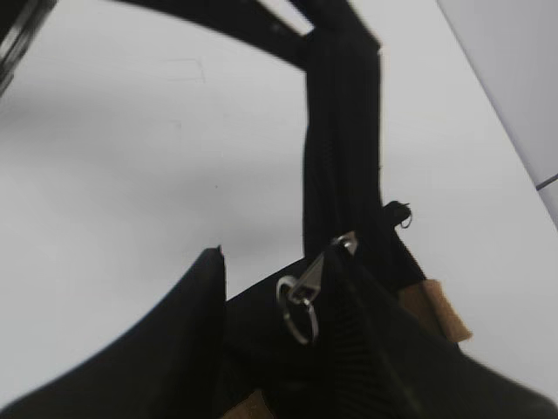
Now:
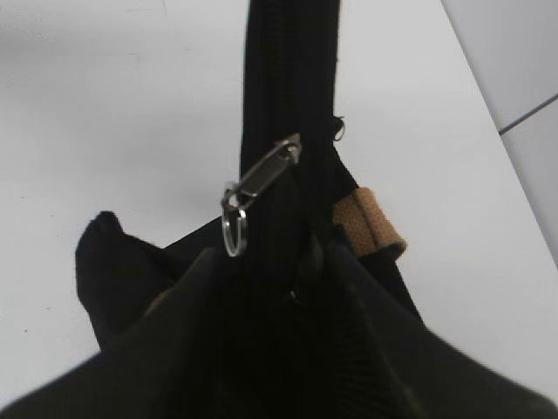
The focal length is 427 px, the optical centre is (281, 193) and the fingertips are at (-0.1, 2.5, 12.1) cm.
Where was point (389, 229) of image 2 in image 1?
[458, 325]
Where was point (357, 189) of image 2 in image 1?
[424, 281]
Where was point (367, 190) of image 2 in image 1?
[435, 282]
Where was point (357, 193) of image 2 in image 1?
[424, 285]
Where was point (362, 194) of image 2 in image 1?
[429, 286]
